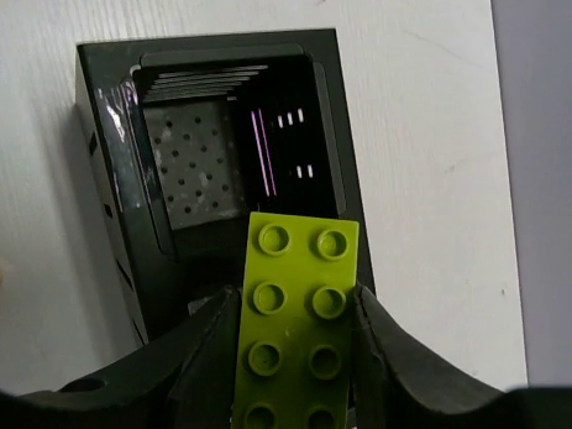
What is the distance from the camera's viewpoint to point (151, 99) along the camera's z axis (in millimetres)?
257

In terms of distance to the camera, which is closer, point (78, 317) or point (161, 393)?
point (161, 393)

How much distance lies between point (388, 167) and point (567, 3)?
18.2 cm

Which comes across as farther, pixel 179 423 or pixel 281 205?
pixel 281 205

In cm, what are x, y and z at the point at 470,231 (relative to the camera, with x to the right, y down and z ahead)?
(16.6, 1.6, 42.5)

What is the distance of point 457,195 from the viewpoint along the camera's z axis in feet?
1.37

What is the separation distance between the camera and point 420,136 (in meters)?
0.40

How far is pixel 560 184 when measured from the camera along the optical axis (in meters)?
0.39

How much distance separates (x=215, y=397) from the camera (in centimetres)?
10.3

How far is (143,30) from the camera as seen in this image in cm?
31.2

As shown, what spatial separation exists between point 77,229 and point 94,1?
5.34 inches

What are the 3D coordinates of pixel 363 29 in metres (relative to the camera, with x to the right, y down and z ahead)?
(0.060, -0.141, 0.373)

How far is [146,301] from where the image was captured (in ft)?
0.63

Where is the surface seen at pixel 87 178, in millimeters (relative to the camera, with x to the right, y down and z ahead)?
(-120, -21, 302)

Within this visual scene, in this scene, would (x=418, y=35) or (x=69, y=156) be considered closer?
(x=69, y=156)

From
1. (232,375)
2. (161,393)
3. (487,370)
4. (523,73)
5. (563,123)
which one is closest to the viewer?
(161,393)

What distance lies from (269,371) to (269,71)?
0.537ft

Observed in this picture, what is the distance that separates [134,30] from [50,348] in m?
0.20

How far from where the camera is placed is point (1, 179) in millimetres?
285

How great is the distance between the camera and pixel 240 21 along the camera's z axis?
1.100ft

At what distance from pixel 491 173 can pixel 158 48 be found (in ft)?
1.11

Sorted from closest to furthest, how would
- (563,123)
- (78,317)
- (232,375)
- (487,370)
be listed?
(232,375), (78,317), (563,123), (487,370)

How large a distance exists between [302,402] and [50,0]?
276 mm
